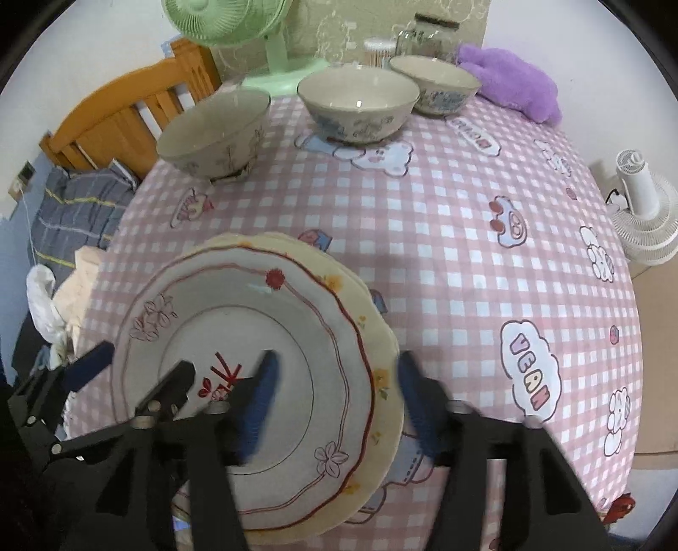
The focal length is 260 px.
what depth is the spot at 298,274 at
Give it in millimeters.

Approximately 149 millimetres.

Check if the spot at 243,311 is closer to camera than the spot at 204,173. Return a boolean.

True

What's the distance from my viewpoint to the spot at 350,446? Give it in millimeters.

Approximately 115 millimetres.

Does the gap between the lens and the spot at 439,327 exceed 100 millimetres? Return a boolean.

True

